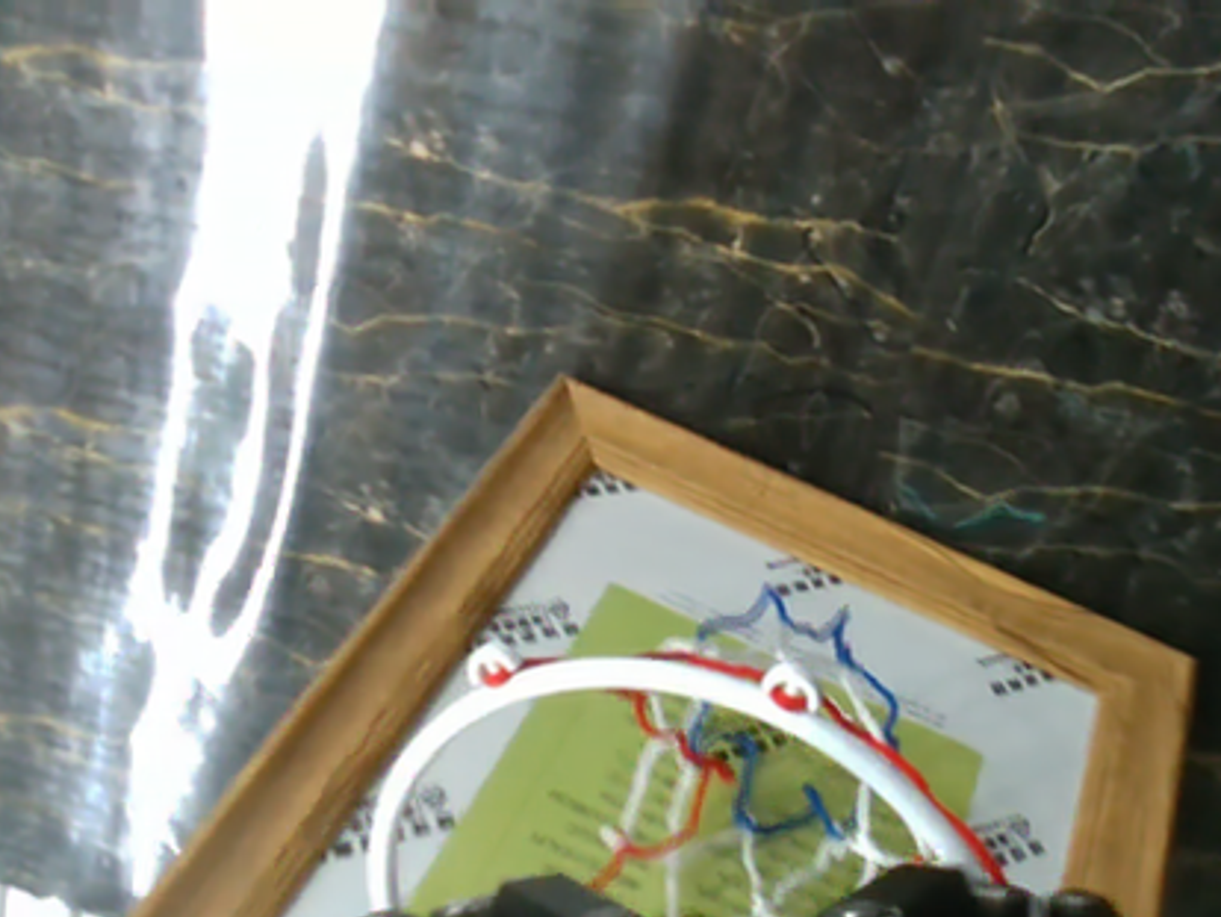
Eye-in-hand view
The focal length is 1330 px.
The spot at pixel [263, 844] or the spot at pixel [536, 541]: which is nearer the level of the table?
the spot at pixel [536, 541]

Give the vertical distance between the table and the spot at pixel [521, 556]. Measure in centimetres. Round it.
8 centimeters

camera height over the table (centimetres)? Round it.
48 centimeters

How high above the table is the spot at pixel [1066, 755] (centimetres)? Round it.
5 centimeters

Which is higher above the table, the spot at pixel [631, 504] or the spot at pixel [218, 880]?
the spot at pixel [218, 880]

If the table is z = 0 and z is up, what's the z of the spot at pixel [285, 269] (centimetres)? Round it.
0 centimeters

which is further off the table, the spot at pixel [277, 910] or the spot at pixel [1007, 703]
the spot at pixel [277, 910]

